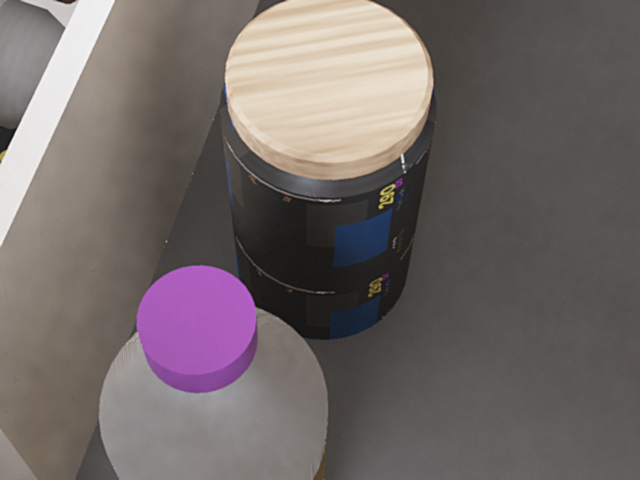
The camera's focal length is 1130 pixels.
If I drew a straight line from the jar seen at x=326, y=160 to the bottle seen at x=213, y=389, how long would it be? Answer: 113 millimetres.
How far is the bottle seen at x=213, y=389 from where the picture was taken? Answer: 288 millimetres.
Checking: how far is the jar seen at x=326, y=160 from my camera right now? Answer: 376 millimetres.
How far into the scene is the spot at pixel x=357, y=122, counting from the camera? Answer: 382 millimetres.
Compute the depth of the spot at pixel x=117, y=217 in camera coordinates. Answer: 444 millimetres.
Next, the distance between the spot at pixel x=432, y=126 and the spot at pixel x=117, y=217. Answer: 130 millimetres.
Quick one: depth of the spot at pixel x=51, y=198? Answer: 368 millimetres.
